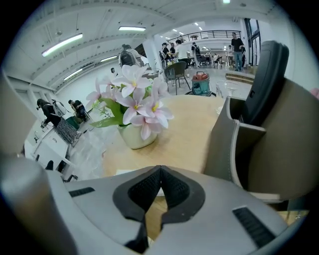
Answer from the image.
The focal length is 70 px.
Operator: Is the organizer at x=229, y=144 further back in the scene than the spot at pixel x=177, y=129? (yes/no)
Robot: No
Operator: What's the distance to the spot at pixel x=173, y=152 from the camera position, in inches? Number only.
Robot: 6.9
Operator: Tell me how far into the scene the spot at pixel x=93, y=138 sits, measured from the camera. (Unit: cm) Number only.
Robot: 128.8
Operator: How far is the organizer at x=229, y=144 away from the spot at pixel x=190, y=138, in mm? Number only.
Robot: 119
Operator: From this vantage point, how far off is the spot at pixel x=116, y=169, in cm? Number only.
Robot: 17.4
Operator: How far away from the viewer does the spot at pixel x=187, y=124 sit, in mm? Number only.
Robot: 228
